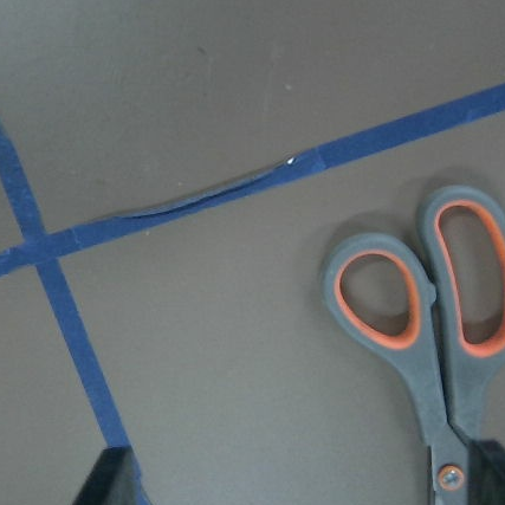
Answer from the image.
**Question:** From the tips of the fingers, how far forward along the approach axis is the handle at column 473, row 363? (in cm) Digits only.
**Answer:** 6.6

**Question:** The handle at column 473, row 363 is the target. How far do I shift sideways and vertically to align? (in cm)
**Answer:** right: 7.6; up: 0.8

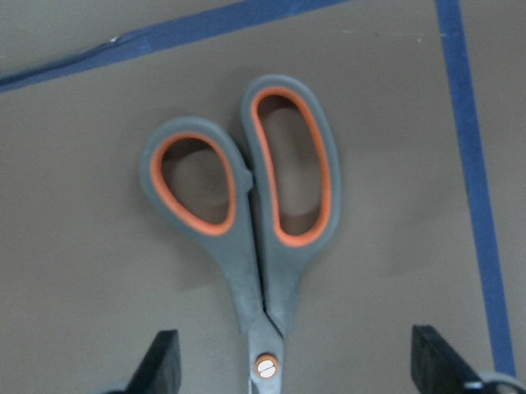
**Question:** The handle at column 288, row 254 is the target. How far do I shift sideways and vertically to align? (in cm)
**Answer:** left: 0.2; up: 3.4

